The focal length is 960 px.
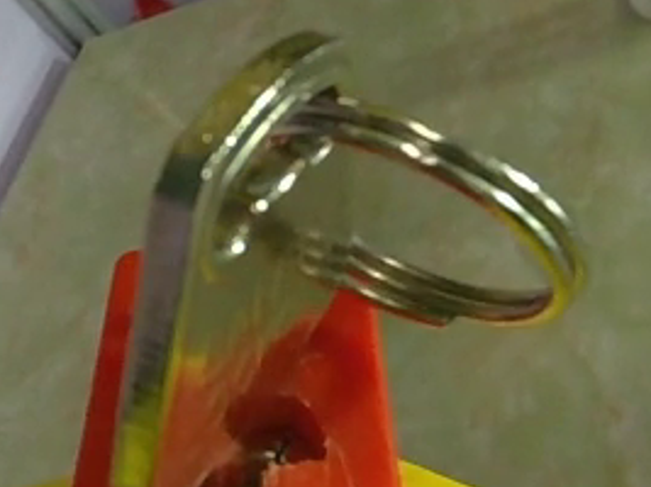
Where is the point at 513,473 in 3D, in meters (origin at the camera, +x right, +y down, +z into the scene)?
(0.068, 0.084, 0.373)

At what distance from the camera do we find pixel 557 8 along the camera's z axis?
51.5cm

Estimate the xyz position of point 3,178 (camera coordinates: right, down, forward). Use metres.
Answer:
(-0.255, -0.051, 0.736)

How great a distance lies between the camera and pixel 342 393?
0.07 metres

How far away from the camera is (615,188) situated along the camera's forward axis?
1.400 feet

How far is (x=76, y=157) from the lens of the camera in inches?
26.87

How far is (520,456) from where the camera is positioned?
375mm

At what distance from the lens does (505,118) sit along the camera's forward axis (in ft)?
1.59

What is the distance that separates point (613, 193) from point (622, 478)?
0.13 meters

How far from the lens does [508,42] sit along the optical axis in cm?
51.8

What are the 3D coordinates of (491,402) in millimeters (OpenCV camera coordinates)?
(64, 62, 395)

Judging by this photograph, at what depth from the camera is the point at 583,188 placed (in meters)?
0.43

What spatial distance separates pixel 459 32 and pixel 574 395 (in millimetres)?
241

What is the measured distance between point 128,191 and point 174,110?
2.74 inches

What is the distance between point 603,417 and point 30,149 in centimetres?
50.6

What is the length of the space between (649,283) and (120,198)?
0.35 meters

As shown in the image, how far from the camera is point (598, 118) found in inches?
17.91
